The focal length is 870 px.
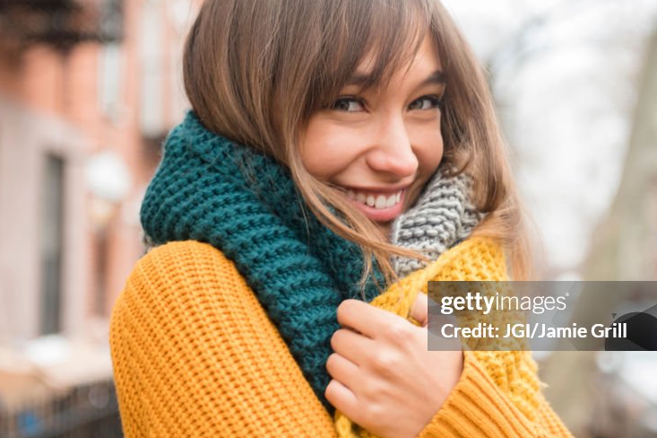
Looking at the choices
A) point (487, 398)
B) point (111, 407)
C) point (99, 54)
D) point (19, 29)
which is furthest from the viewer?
point (99, 54)

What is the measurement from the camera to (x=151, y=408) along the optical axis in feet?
4.88

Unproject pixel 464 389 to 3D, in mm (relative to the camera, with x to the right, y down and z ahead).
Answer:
(229, 286, 1472)

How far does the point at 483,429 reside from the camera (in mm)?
1471

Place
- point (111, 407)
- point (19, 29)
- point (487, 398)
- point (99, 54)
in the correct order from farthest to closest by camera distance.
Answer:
point (99, 54), point (19, 29), point (111, 407), point (487, 398)

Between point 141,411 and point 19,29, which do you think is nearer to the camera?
point 141,411

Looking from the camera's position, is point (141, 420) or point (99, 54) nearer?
point (141, 420)

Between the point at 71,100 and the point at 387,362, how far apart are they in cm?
993

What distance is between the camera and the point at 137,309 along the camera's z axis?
157 cm

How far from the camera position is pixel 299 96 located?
161 centimetres

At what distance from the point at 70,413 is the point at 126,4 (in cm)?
853

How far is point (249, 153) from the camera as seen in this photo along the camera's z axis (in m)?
1.63

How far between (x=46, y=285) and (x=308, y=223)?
9747mm

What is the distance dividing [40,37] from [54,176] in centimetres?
221

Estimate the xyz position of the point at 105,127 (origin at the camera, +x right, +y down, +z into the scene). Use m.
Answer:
(-3.13, -1.29, 12.31)

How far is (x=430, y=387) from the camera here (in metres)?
1.47

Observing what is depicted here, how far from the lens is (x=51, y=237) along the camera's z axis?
10.8 m

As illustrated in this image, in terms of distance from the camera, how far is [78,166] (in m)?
11.0

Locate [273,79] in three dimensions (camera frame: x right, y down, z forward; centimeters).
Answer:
(-10, -26, 164)

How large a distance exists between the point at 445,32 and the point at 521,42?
5076 millimetres

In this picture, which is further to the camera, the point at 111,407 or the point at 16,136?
the point at 16,136

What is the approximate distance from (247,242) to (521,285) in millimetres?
637

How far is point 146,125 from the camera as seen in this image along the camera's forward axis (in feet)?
47.0
